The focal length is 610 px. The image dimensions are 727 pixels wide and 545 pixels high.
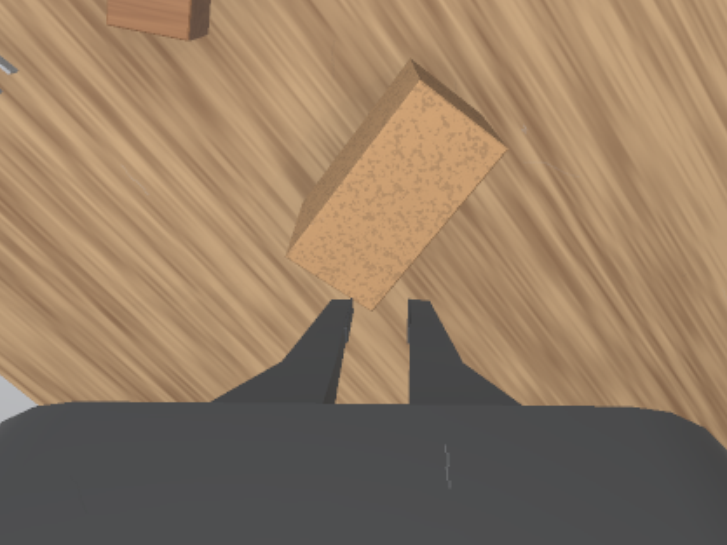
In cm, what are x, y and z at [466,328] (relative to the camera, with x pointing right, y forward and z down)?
(5.8, 33.9, 3.1)

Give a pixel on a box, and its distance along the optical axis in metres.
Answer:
(393,187), 0.233 metres

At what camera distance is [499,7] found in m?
0.263

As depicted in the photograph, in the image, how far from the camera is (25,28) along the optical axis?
0.895 ft

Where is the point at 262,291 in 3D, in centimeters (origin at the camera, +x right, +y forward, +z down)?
(-5.3, 33.0, 1.0)

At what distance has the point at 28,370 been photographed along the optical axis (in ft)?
1.162

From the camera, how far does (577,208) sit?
1.002 feet

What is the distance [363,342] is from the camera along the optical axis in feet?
1.127

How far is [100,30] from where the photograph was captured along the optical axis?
27.2 cm

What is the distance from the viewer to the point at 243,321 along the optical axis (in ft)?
1.111

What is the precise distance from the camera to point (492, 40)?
26.9 cm
